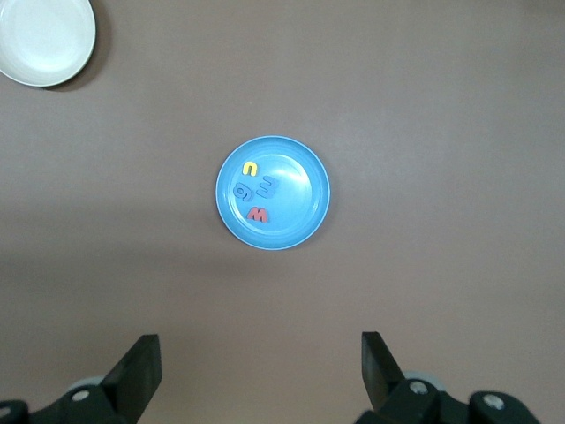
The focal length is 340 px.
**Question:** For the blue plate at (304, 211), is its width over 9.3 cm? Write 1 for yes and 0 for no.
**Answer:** 1

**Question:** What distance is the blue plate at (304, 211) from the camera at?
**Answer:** 61.1 cm

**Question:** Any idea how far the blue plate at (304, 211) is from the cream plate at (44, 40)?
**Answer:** 54.3 cm

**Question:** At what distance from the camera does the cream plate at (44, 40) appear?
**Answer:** 59.0 cm

